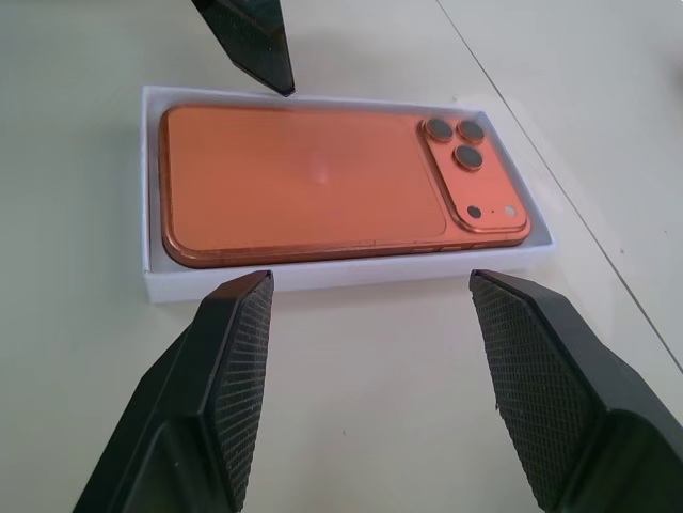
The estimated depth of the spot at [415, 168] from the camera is 208 millimeters.
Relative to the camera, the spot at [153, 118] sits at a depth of 186 millimeters.
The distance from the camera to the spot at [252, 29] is 165 millimeters.
